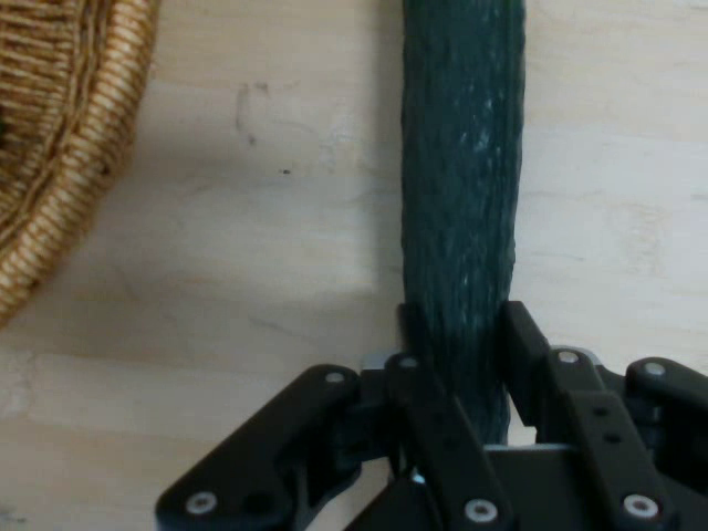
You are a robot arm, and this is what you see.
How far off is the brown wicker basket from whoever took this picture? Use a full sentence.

The depth of the brown wicker basket is 22.5 cm.

